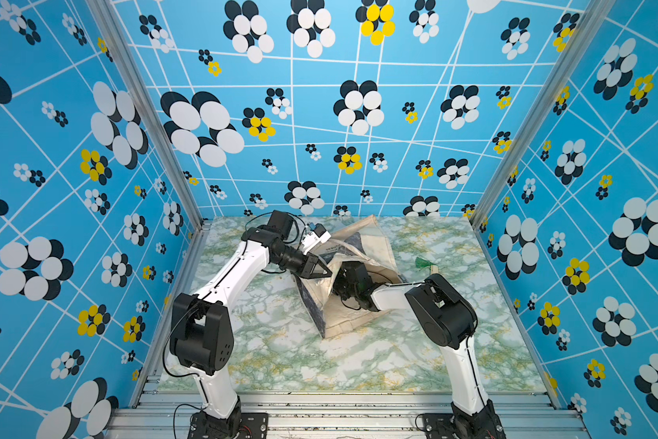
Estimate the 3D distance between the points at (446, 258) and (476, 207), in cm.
28.5
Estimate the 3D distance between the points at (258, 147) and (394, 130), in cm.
46.4
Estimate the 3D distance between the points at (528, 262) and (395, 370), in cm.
58.0
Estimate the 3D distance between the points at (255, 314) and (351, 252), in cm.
39.1
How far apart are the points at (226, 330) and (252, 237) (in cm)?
21.3
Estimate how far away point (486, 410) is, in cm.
64.4
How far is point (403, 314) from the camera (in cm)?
95.9
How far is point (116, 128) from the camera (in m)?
0.779
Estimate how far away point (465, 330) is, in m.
0.594
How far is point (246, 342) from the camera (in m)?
0.908
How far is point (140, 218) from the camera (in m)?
0.885
